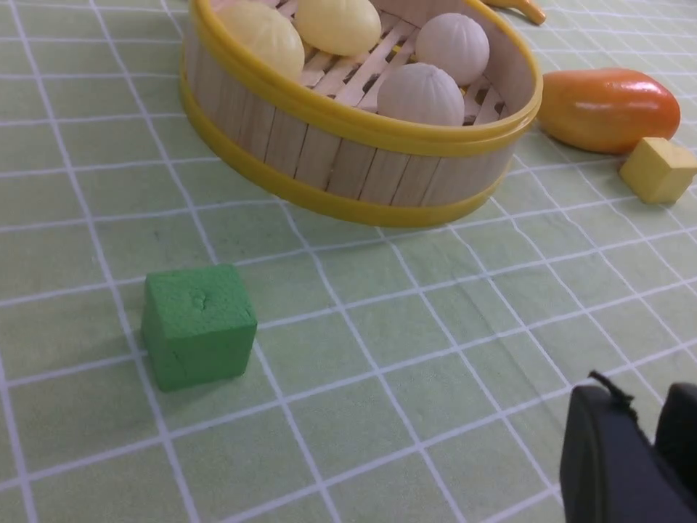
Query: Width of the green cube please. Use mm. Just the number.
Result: 46
